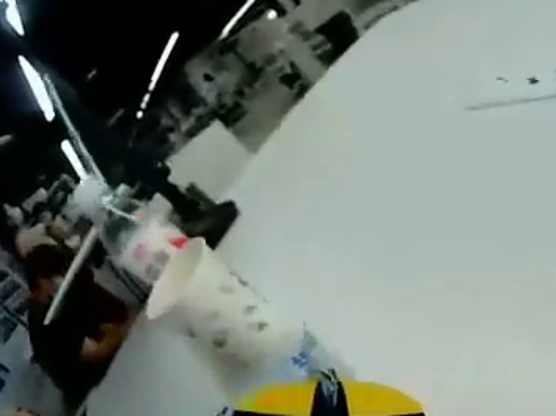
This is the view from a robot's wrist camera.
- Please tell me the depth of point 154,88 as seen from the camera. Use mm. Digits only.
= 4428
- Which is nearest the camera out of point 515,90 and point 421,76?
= point 515,90
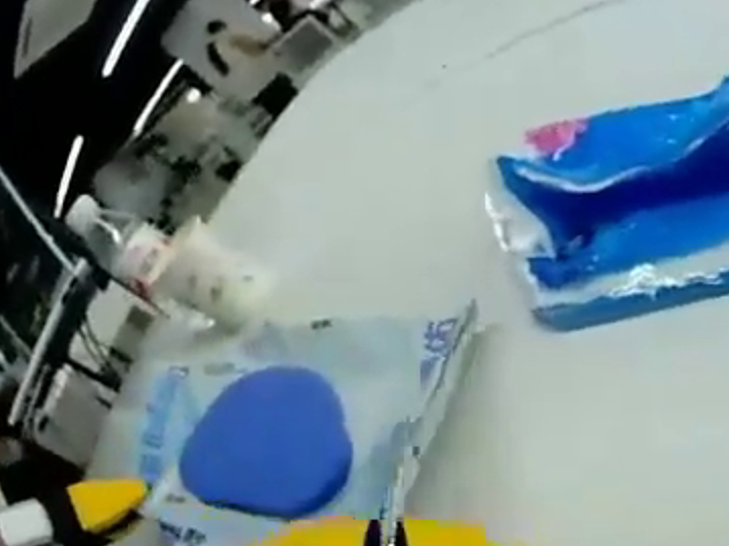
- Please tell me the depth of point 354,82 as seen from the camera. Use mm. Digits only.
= 641
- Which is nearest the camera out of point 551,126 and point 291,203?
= point 551,126
